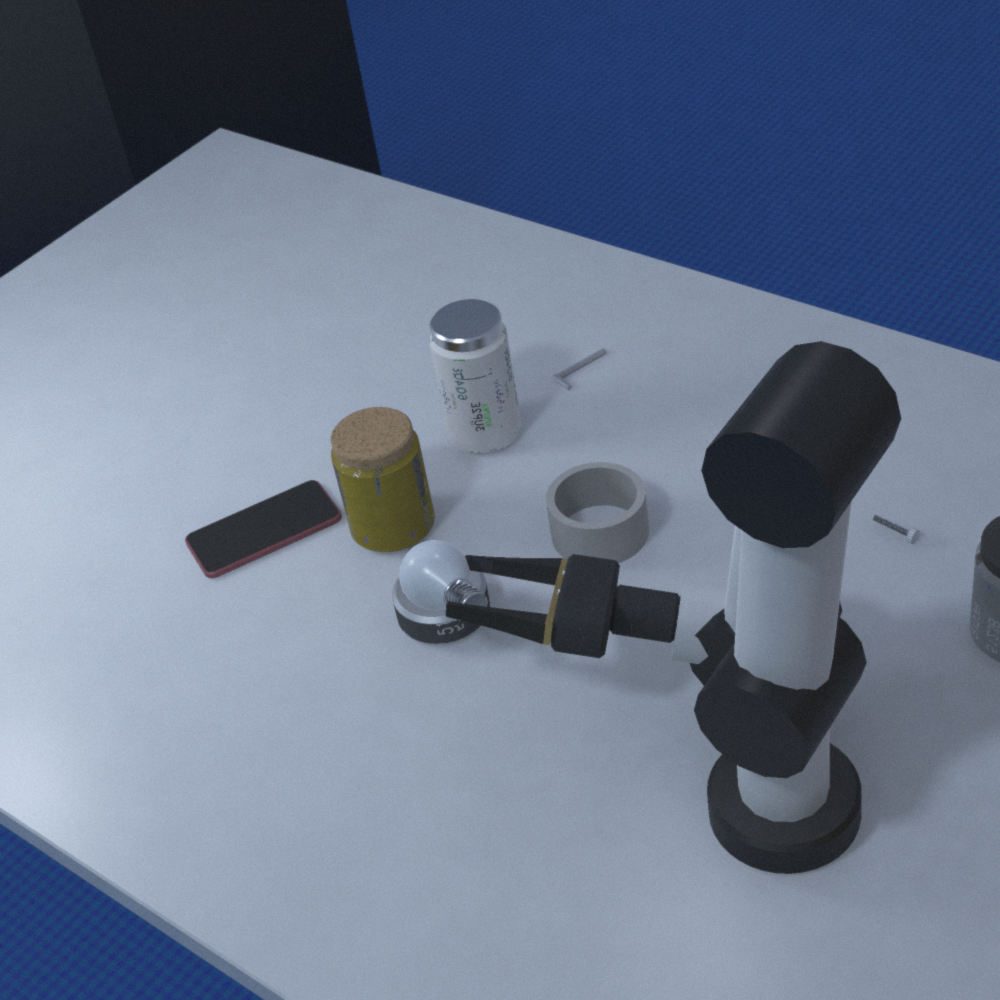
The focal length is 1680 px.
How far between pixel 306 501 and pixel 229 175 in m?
0.678

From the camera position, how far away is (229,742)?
1.442m

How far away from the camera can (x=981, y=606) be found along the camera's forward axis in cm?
137.2

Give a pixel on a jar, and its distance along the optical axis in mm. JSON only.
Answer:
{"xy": [475, 376], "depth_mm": 1611}

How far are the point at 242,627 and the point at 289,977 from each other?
380 millimetres

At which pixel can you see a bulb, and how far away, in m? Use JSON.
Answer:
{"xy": [438, 576], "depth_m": 1.350}

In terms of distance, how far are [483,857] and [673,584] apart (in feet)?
1.078

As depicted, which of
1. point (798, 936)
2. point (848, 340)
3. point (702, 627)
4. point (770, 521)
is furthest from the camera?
point (848, 340)

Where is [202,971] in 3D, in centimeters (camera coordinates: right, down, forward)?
(-39.4, 62.5, 223.3)

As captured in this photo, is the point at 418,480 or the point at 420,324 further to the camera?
the point at 420,324

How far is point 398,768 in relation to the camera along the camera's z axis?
4.580 ft

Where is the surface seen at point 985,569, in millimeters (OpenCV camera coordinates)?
(389, 56, 1351)

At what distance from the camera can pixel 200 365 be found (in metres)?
1.859

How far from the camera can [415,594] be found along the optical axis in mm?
1361

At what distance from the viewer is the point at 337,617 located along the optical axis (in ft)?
5.044

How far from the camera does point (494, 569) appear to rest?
140.5 centimetres

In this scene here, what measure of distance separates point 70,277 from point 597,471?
2.614 feet

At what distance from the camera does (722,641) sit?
1302 millimetres
